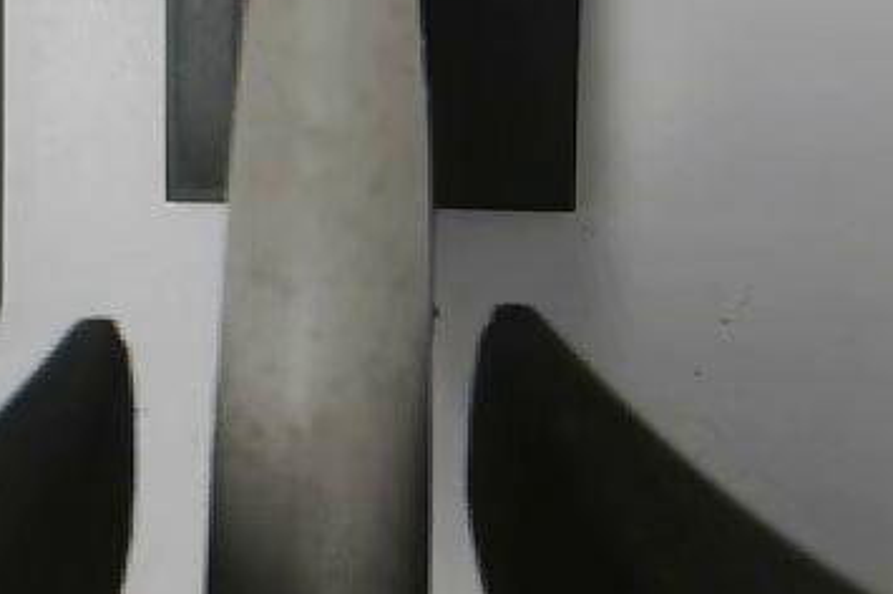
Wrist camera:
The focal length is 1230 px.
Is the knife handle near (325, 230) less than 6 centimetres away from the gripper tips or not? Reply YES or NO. YES
